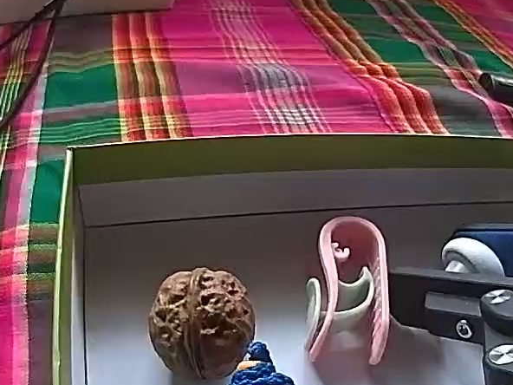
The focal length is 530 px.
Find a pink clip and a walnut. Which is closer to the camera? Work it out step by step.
Pink clip: at (352, 241), depth ≈ 16.5 cm
Walnut: at (203, 315), depth ≈ 13.3 cm
Comparison: 13.3 < 16.5
Closer to the camera: walnut
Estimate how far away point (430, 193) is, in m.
0.20
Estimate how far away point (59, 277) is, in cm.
12.1
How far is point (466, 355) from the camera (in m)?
0.16
